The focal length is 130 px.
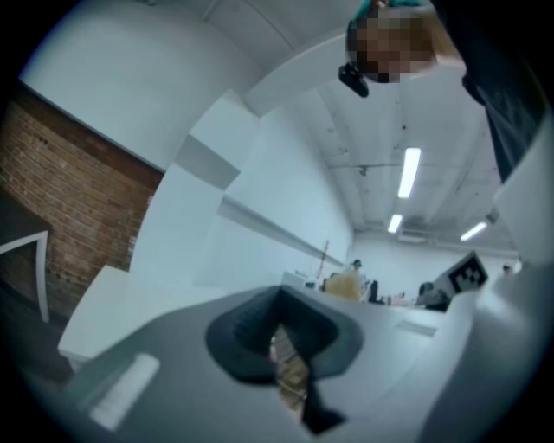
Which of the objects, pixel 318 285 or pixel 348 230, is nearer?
pixel 318 285

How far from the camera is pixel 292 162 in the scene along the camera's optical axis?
1498 mm

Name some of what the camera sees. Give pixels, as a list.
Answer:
- scrubber [342,285]

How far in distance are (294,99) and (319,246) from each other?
91.78 inches

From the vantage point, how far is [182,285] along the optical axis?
0.662 metres

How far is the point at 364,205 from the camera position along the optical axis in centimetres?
344.8

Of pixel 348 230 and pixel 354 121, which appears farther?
pixel 348 230

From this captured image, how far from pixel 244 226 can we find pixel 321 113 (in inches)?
70.63

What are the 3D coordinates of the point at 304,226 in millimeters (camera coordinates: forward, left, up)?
(1799, -368, -72)

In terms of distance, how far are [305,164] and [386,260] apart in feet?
15.640

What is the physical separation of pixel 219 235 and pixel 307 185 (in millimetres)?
1348

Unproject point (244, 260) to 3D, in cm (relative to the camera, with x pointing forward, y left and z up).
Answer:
(126.3, 33.7, -40.2)

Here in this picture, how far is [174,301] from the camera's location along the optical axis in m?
0.481

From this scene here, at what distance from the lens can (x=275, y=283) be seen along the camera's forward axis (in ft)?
5.418

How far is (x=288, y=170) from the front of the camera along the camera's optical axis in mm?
1455

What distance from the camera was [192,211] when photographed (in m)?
0.735

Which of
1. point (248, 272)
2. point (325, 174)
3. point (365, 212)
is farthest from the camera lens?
point (365, 212)

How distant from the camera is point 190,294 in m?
0.621
